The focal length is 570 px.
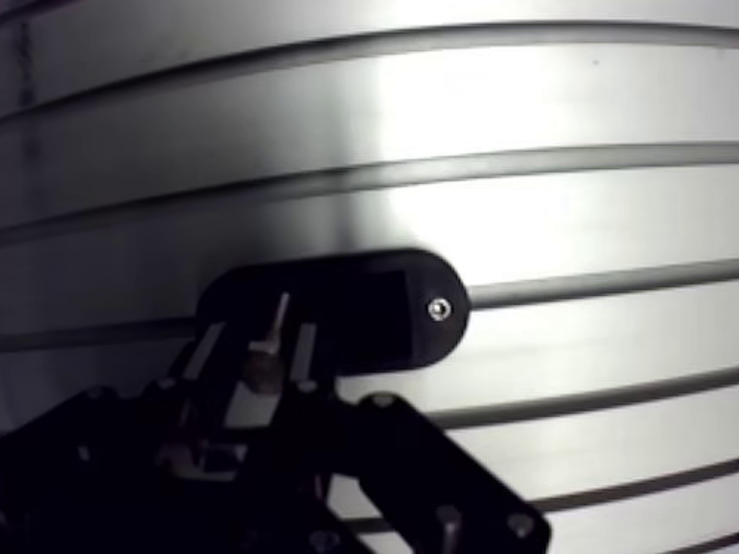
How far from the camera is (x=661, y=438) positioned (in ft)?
0.730

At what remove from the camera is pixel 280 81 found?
20.1 centimetres

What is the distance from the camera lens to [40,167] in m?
0.210

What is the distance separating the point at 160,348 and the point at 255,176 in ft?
0.272

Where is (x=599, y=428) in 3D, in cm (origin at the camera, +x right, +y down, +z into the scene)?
(9.9, 6.4, 22.3)

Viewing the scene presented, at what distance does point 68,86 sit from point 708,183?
0.269m

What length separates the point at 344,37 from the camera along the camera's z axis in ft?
0.648

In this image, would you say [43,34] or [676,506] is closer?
[43,34]

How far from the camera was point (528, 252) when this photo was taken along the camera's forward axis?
21.0cm

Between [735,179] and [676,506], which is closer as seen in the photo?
[735,179]

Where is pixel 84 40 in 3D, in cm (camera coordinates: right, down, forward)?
(-11.8, -10.0, 19.9)

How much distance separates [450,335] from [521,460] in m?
0.071

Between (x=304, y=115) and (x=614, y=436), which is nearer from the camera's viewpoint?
(x=304, y=115)

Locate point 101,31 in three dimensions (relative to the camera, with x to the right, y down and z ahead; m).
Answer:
(-0.110, -0.102, 0.199)

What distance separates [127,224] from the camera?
21.4cm

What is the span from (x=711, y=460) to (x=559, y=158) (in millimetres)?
161

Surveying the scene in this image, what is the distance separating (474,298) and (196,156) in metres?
0.121

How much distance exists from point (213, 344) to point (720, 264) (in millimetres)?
208

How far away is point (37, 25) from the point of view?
19.8 cm

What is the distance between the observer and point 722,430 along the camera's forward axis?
0.221 m

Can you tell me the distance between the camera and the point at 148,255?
0.216 meters
